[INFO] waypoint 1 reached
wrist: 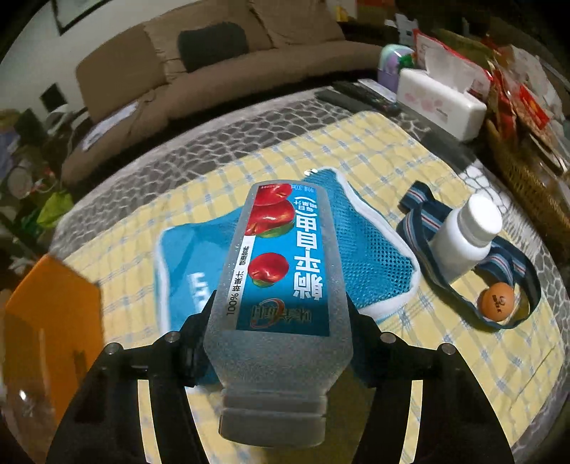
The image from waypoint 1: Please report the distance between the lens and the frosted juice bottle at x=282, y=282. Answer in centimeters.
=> 9.0 centimeters
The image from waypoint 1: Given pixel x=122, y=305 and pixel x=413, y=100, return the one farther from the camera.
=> pixel x=413, y=100
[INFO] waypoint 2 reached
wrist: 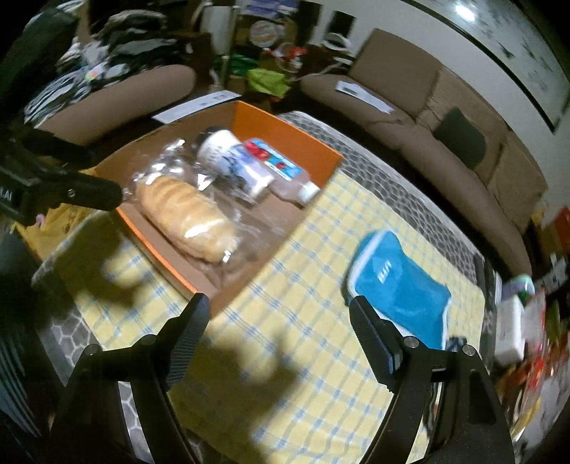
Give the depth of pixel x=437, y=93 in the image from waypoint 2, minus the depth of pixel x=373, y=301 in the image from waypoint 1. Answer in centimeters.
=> 73.5 centimeters
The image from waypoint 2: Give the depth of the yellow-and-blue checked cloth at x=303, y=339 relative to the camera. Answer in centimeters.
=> 24.7 centimeters
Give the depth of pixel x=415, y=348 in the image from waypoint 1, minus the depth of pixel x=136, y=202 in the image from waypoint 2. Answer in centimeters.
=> -19.0 centimeters
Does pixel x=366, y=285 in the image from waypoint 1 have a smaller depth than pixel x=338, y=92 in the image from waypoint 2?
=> yes
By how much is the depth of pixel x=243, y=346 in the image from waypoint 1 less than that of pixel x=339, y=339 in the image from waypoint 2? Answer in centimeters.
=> 18.6 centimeters
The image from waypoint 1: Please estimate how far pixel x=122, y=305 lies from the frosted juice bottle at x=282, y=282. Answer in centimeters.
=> 22.1 centimeters
